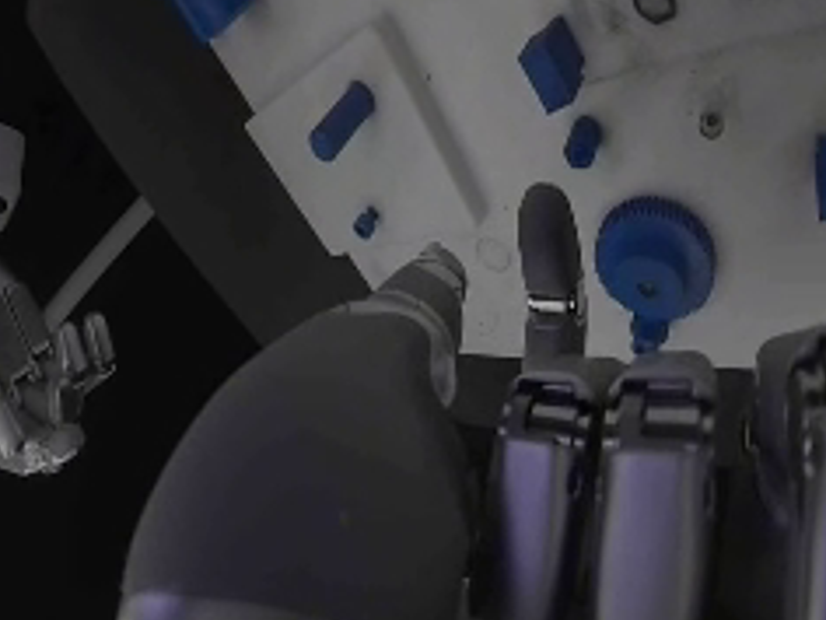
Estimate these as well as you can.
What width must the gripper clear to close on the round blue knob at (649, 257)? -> 0.06 m
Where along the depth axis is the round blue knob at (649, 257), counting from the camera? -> 0.21 m
